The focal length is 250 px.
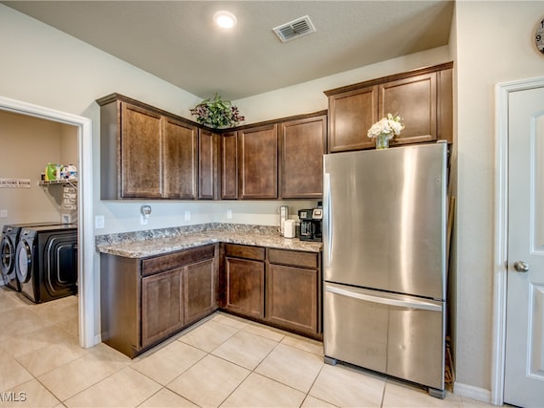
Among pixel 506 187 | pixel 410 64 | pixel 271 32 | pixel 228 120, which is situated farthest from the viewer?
pixel 228 120

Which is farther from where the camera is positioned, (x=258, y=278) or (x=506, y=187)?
(x=258, y=278)

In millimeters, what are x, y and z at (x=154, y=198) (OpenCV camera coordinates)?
(-1198, -58, 2522)

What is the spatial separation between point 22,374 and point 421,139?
3703mm

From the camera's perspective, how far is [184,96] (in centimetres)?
330

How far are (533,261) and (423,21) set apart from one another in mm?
1956

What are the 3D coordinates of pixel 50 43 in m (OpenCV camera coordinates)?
(-1.87, -1.35, 2.06)

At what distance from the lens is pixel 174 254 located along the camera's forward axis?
2.38m

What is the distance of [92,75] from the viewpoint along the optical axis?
2.33 metres

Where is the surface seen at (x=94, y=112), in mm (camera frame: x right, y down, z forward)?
(-1671, -860, 2313)

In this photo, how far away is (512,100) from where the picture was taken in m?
1.66

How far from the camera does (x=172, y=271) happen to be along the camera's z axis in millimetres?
2364

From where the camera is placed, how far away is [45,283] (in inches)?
131

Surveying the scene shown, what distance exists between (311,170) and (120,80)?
2.19 m

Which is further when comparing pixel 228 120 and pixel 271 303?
pixel 228 120

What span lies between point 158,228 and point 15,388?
1647mm

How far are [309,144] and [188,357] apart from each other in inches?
92.2

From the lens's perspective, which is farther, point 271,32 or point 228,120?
point 228,120

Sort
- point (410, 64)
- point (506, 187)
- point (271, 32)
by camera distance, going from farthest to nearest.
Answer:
1. point (410, 64)
2. point (271, 32)
3. point (506, 187)

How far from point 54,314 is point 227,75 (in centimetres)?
352

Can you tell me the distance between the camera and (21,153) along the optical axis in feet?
13.3

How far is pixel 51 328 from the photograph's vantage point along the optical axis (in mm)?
2627

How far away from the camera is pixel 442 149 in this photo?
1699 millimetres
